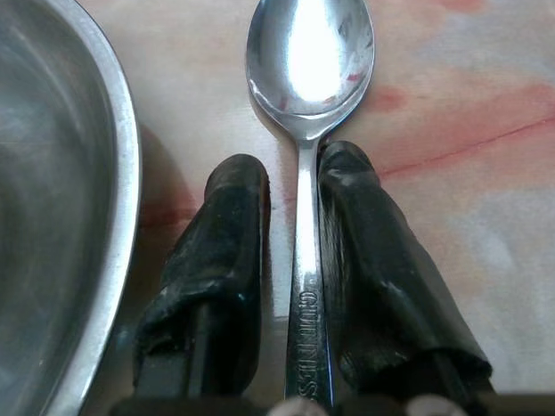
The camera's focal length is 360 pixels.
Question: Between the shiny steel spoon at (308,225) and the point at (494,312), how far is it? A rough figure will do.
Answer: About 5 cm, straight-line.

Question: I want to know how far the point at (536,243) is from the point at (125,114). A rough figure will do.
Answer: That's roughly 10 cm.

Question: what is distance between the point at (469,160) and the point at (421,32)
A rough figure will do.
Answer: About 5 cm, straight-line.

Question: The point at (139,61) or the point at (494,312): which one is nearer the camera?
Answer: the point at (494,312)

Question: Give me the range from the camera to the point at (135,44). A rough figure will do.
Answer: 12 cm, roughly.

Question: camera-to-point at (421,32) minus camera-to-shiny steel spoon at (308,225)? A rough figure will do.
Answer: About 3 cm further away.

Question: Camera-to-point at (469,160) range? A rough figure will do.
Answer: Approximately 10 cm.

